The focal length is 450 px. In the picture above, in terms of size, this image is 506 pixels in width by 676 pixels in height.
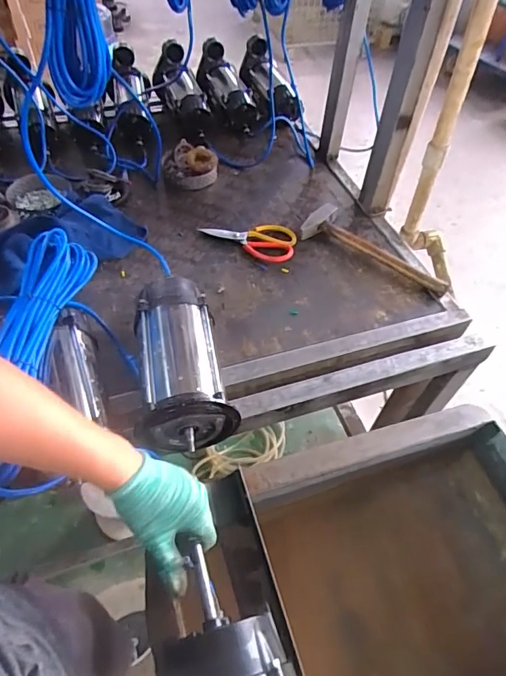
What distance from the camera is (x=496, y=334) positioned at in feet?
6.429

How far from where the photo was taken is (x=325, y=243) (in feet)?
3.176

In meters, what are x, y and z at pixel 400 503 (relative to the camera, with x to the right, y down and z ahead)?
(0.253, 0.284, 0.770)

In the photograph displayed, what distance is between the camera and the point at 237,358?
772mm

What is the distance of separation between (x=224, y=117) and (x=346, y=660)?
1.195 meters

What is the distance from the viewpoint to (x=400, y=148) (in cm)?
90.8

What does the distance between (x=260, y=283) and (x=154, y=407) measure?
399 mm

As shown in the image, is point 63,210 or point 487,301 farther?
point 487,301

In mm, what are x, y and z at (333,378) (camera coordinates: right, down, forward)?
(135, 68, 756)

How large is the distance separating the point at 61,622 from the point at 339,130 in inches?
43.19

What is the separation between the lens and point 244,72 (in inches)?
52.13

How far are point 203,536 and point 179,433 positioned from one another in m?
0.164

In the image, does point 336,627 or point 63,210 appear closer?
point 336,627

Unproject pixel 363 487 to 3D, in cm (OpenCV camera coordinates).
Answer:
(19.3, 26.1, 78.2)

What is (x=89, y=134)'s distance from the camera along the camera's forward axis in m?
1.072

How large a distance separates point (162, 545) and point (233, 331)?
0.410 metres

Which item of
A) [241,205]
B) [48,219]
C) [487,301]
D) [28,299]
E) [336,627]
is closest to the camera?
[28,299]

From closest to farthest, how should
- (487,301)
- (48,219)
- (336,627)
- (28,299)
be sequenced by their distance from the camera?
(28,299), (336,627), (48,219), (487,301)

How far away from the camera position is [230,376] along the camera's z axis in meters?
0.747

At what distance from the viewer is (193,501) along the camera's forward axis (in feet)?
1.583

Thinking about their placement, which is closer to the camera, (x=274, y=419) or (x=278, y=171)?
(x=274, y=419)

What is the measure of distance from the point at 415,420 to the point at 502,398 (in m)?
1.215

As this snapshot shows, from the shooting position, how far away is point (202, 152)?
1.082 metres
